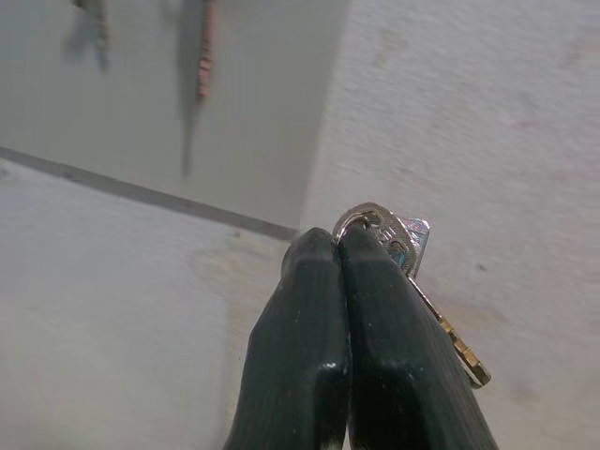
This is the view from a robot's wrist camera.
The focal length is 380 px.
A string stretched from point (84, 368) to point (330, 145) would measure 0.270 m.
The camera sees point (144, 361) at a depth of 0.281 m.
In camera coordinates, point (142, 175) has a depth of 0.217 m.
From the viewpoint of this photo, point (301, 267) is 0.073 m away.
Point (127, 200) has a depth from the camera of 0.228 m.
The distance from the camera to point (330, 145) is 0.185 m.
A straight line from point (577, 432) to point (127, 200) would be 0.293 m long.
